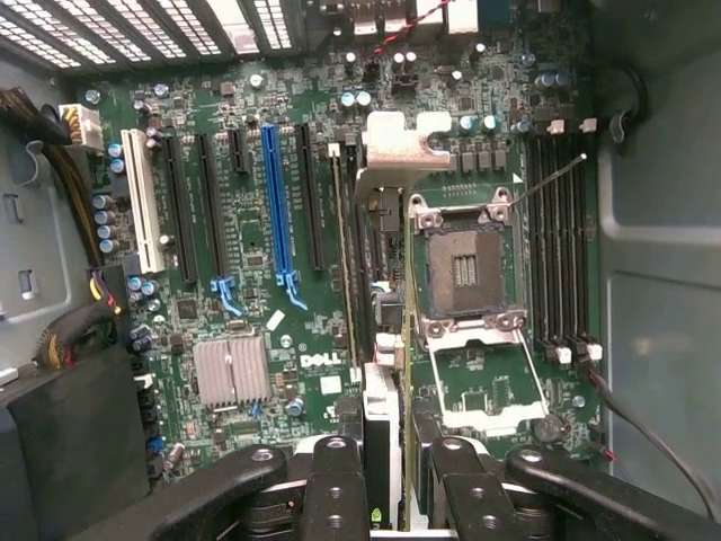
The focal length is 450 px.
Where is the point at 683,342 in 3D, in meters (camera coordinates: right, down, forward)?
(0.169, 0.034, 0.229)

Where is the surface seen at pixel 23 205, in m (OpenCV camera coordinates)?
(-0.173, -0.036, 0.226)

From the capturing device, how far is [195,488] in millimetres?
86

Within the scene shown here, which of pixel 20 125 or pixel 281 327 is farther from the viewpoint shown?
pixel 281 327

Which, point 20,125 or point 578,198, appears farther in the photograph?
point 578,198

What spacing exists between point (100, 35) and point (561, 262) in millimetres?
294

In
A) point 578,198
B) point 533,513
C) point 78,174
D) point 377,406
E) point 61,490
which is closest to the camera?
point 533,513

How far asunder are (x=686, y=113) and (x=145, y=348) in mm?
334

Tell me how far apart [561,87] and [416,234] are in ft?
0.430

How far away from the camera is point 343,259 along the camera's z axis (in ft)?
0.843

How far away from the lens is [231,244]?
0.282 m

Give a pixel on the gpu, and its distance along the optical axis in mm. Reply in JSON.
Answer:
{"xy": [381, 428], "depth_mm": 129}

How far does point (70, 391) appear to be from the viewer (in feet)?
0.685

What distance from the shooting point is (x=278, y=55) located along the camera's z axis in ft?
0.885

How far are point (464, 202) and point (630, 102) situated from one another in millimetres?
108

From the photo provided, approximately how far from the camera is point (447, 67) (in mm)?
272

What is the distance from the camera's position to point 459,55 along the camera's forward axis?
27.4 centimetres

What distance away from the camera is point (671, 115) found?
0.226m

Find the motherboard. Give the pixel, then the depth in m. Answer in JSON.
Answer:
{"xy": [258, 214], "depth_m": 0.280}
